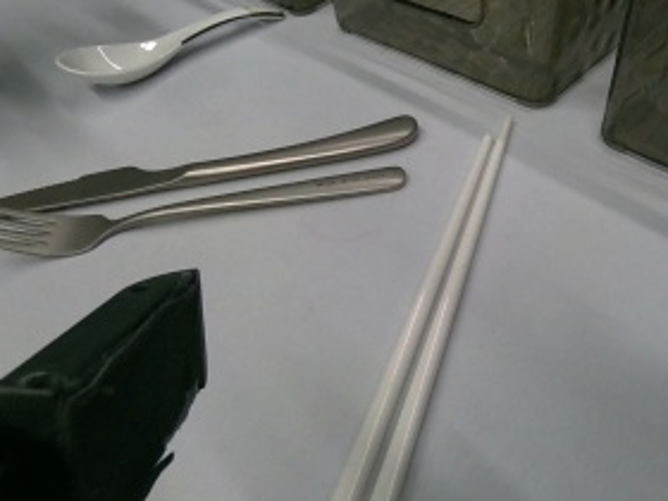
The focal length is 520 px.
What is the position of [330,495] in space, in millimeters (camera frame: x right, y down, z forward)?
(-1, 68, 145)

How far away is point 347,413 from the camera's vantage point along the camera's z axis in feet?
0.521

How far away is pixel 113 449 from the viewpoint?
6.6 cm

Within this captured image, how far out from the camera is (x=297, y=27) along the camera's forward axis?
0.329 meters

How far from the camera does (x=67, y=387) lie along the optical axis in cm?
5.9

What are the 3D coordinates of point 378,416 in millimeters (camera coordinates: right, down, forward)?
(14, 50, 156)

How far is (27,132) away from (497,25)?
26.1 cm

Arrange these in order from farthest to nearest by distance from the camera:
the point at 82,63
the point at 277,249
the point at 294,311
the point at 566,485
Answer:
1. the point at 82,63
2. the point at 277,249
3. the point at 294,311
4. the point at 566,485

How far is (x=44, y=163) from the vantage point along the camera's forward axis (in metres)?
0.286

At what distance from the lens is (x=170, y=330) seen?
0.078m

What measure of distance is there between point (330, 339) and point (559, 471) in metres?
0.081

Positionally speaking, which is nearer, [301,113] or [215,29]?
[301,113]

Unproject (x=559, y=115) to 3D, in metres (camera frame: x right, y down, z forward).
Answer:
(0.102, -0.061, 0.226)

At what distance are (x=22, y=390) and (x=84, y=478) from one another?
0.012m

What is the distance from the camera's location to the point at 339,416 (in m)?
0.159

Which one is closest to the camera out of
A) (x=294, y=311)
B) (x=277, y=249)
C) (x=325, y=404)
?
(x=325, y=404)

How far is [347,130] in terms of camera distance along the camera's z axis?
0.822 ft

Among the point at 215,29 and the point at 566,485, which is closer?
the point at 566,485

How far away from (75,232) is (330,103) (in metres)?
0.133

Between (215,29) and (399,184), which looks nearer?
(399,184)

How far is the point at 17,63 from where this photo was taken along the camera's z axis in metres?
0.372

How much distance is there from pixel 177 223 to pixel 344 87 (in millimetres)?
112

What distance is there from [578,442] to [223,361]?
4.53 inches
